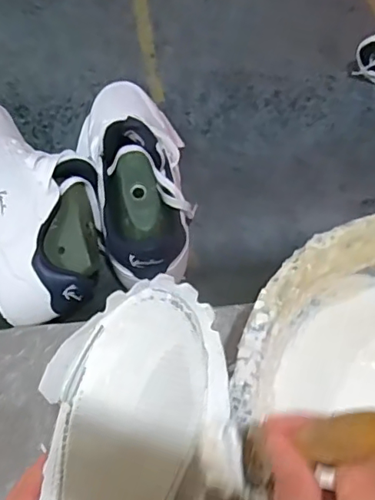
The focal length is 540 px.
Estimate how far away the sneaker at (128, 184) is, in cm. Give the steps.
Edge pixels: (124, 80), (179, 281)
Real size parallel to the image plane ~ 21.4 cm
Apparent size = sqrt((179 - 124)**2 + (281 - 80)**2) = 208 px
Distance = focal length * real size / apparent size = 540 * 21.4 / 208 = 55.6 cm
